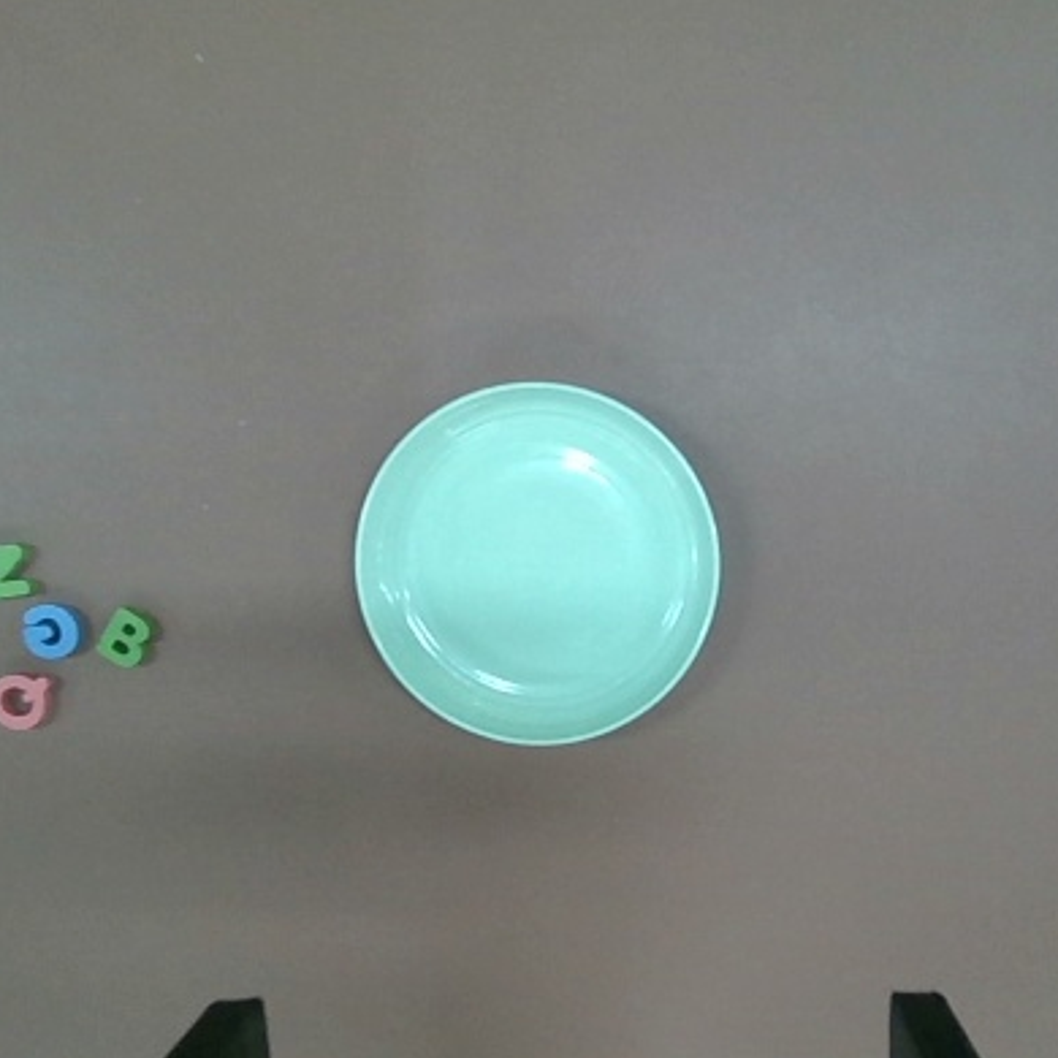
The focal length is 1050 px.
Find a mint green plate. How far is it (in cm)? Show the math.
Location: (538, 552)
Opposite edges: (356, 564), (717, 564)
Size in pixels = 717 − 356 = 361 px
Actual size ≈ 19.7 cm
Distance from the camera = focal length × actual size ÷ size in pixels = 1050 × 19.7 ÷ 361 = 57.3 cm
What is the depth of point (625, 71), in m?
0.56
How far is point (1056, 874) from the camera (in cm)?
62.6
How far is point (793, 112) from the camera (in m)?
0.56
